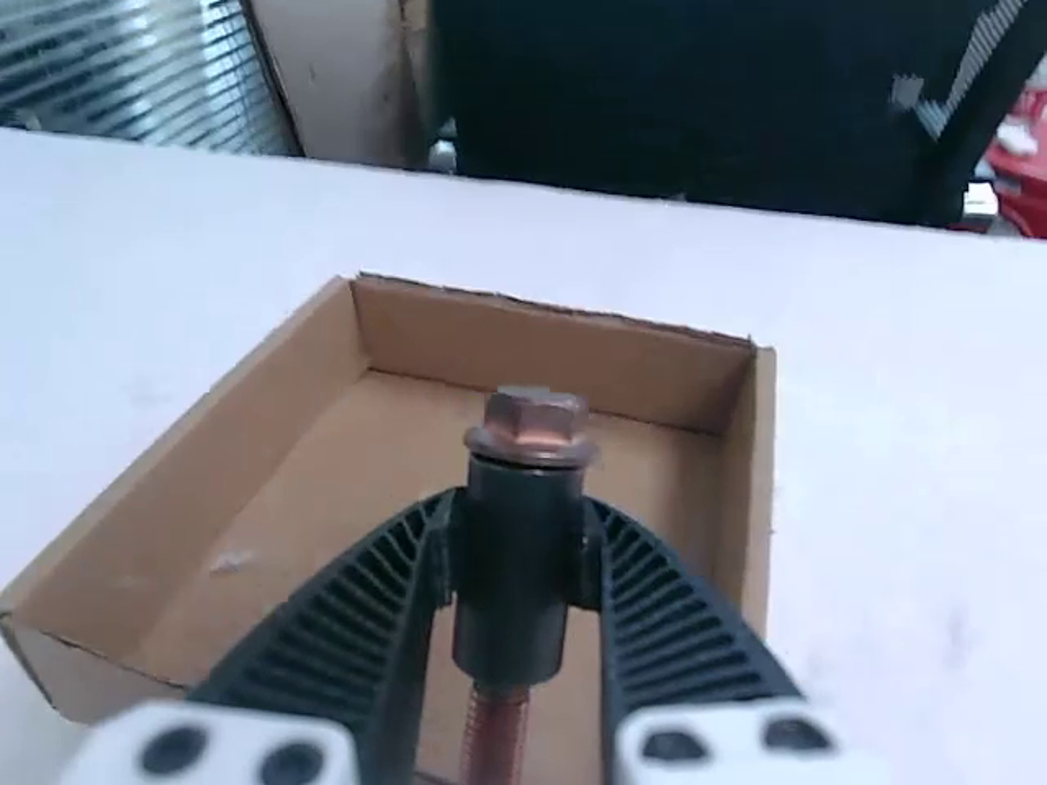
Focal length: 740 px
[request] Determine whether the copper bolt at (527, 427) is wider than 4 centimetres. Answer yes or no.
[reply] no
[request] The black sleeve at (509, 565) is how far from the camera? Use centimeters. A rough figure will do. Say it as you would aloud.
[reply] twelve centimetres
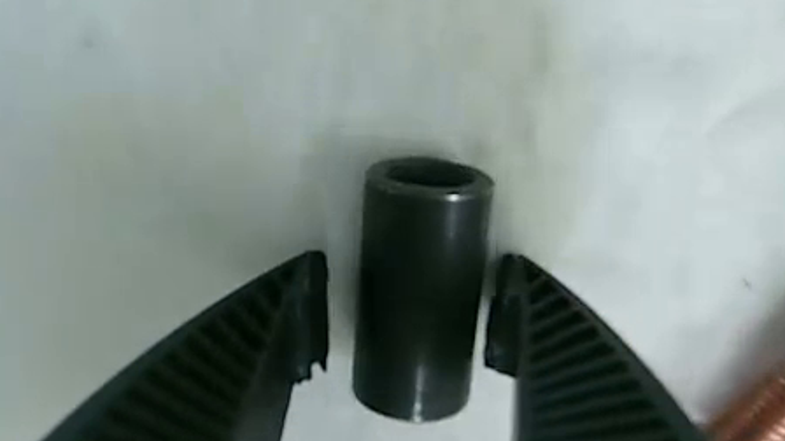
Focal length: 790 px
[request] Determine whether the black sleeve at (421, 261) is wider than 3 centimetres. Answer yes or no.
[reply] no
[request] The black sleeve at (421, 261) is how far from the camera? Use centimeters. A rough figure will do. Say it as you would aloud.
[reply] twelve centimetres
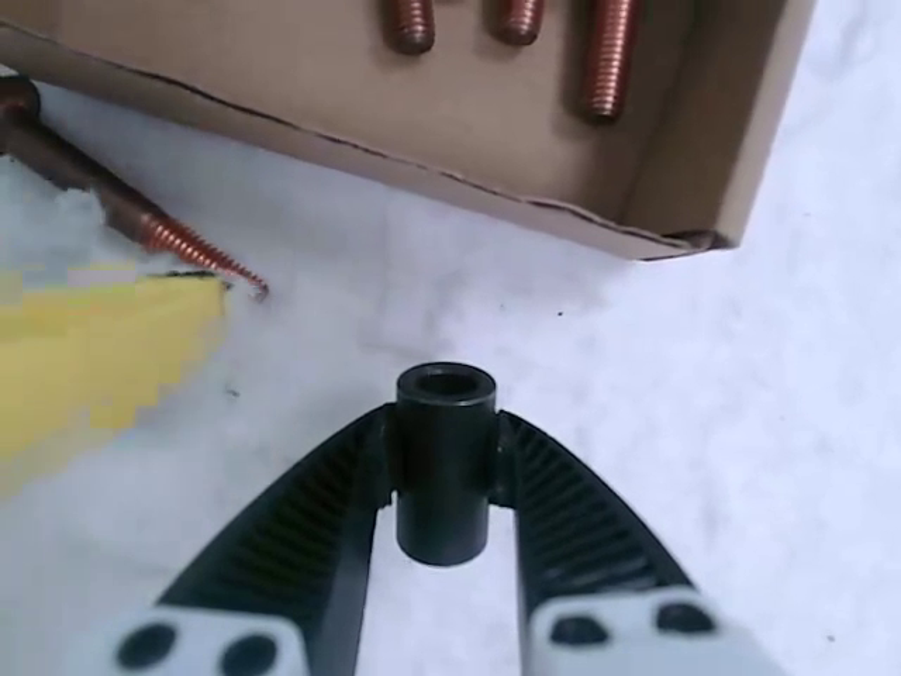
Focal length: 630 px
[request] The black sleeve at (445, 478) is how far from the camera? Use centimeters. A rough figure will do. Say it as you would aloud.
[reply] twelve centimetres
